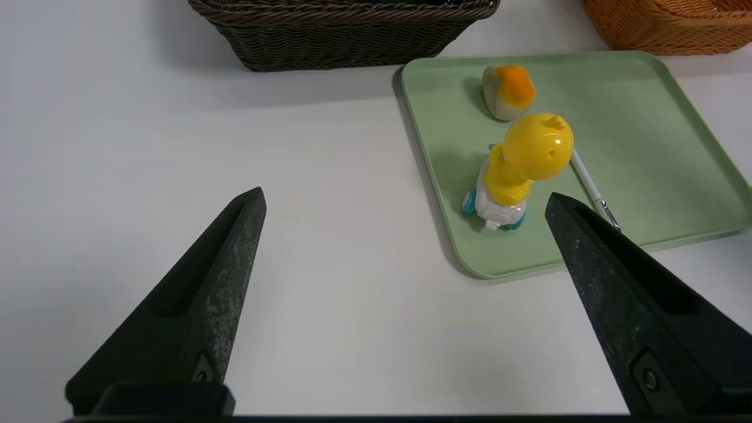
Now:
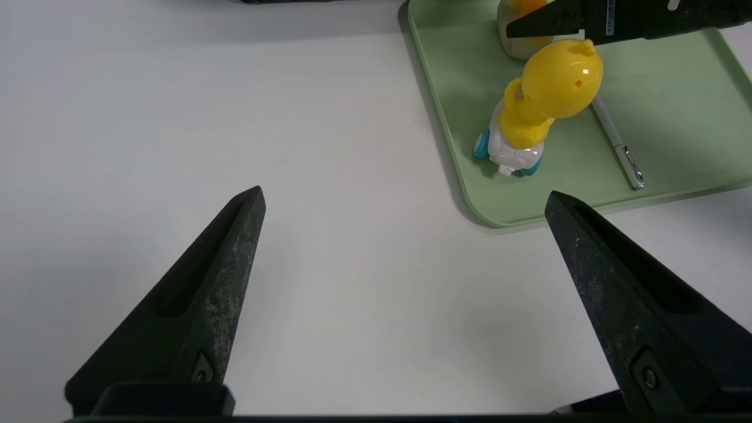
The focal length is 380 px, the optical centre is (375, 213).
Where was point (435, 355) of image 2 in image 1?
[426, 404]
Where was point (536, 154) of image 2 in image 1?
[519, 210]
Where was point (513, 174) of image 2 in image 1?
[499, 228]
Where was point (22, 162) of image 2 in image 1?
[44, 217]
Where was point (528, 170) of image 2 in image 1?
[513, 225]
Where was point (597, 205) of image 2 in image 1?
hidden
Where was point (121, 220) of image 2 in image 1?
[133, 271]
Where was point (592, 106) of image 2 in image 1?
[572, 164]
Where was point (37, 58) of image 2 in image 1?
[66, 122]
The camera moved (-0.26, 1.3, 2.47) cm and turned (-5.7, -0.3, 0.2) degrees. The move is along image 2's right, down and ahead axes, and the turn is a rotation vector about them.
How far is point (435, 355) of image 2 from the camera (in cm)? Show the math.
In image 1: (426, 404)
Lens distortion: small
Corrected for the turn = (426, 404) rotated by (5.7, 0.3, -0.2) degrees = (426, 359)
Shift in x = 426 - 435 = -9 px, too small to triangulate
Depth by eye ~ 28.5 cm
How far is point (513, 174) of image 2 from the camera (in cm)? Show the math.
In image 1: (499, 228)
Lens distortion: small
Corrected for the turn = (499, 228) rotated by (5.7, 0.3, -0.2) degrees = (501, 190)
Shift in y = 190 - 174 = 16 px
Pixels from centre = 190 - 213 = -23 px
Depth = (focal length * move down - pixels from centre * move ahead) / shift = (380 * 1.3 - (-23) * 2.47) / 16 = (494 - (-56.81)) / 16 = 550.81 / 16 = 34.4 cm
